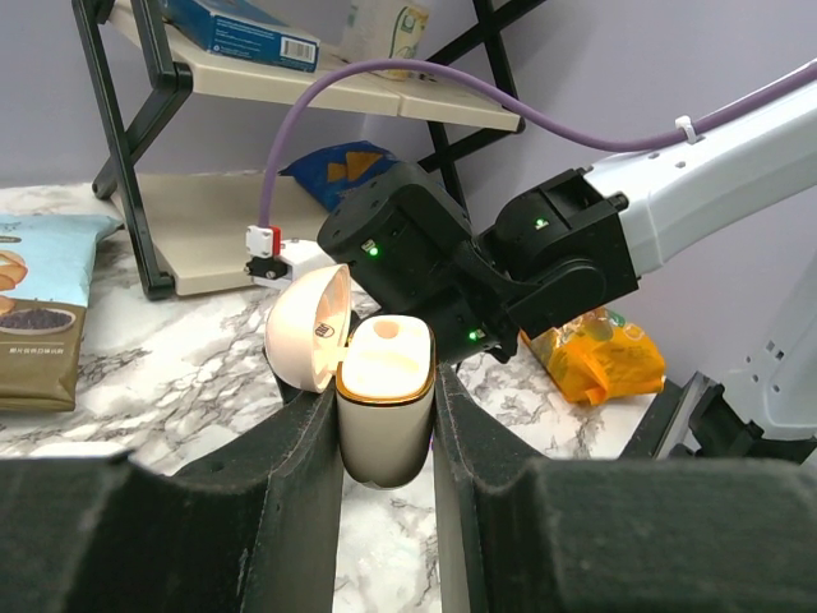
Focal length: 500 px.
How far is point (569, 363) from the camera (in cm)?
58.7
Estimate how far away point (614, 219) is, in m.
0.261
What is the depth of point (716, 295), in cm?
69.9
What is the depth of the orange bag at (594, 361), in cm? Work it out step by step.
Real size ≈ 13.3 cm
Endpoints: (550, 376), (652, 342)
Size in the image = √((652 - 550)² + (376 - 342)²) = 108 px
Distance = focal length × real size / size in the image = 500 × 13.3 / 108 = 61.6 cm
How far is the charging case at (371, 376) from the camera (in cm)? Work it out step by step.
Real size ≈ 5.0 cm
Endpoints: (300, 279), (427, 453)
Size in the image = √((427 - 300)² + (453 - 279)²) = 215 px
Distance = focal length × real size / size in the image = 500 × 5.0 / 215 = 11.6 cm
